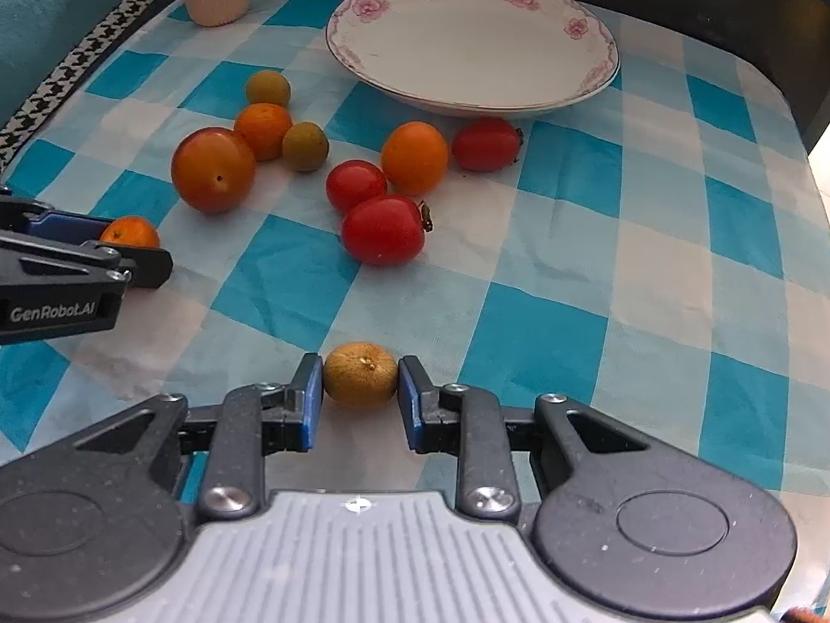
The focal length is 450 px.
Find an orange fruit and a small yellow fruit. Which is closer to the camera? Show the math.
Orange fruit: pixel (413, 152), depth ~ 20.1 cm
Small yellow fruit: pixel (360, 375), depth ~ 13.4 cm
Comparison: 13.4 < 20.1
Answer: small yellow fruit
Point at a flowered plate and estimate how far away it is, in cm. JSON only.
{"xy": [453, 43], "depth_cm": 27.7}
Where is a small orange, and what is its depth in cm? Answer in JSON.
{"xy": [129, 231], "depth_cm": 19.1}
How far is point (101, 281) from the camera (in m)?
0.123
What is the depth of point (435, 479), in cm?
14.9
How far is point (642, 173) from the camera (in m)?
0.212
